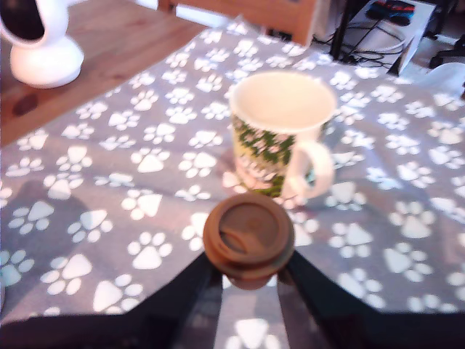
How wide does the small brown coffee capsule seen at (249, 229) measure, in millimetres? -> approx. 28 millimetres
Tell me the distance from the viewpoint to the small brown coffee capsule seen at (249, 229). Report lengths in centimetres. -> approx. 10.4 centimetres
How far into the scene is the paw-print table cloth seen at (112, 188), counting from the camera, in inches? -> approx. 10.6 inches
